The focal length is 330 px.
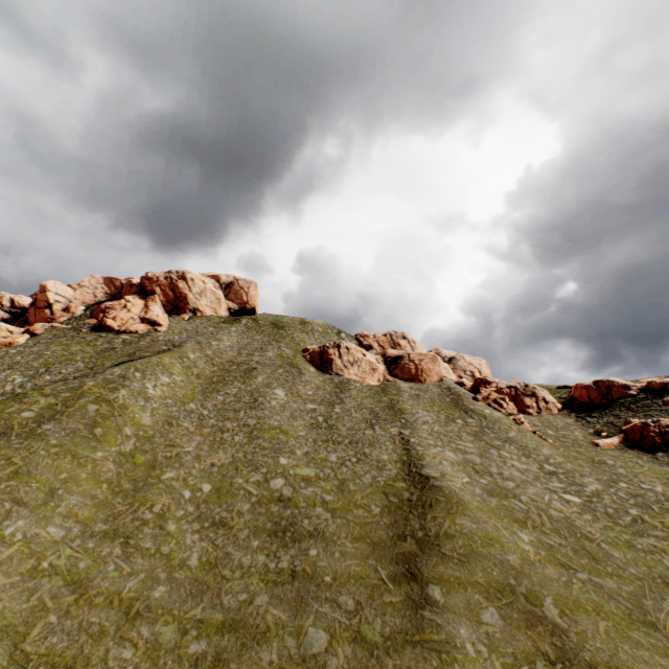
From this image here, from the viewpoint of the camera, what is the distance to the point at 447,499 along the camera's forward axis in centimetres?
2481

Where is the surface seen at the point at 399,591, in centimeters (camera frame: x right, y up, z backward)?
(352, -1383, -1803)

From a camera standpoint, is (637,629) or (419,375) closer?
(637,629)

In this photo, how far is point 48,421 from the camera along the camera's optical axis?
28641mm

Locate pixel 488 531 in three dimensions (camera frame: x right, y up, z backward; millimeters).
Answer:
(10126, -12941, -21969)

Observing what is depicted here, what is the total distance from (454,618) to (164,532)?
717 inches

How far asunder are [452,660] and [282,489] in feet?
51.9

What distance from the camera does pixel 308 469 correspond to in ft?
99.0

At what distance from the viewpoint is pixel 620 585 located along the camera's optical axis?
757 inches

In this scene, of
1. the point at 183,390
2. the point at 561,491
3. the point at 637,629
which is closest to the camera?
the point at 637,629

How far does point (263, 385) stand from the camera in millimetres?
46812

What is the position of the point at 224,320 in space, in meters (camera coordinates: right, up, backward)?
(-24.25, 3.10, -73.56)

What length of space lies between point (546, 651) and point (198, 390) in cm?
3911

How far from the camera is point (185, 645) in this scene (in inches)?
620

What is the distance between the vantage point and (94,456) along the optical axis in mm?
26922

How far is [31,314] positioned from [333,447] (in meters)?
68.4

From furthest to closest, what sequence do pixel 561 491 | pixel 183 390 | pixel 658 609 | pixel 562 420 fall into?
pixel 562 420, pixel 183 390, pixel 561 491, pixel 658 609

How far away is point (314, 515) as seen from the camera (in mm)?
24453

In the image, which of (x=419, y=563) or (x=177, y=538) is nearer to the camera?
(x=419, y=563)

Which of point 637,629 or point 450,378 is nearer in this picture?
point 637,629

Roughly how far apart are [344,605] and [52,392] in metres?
33.3

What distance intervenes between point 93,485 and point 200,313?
176ft

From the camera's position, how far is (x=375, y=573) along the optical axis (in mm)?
19391
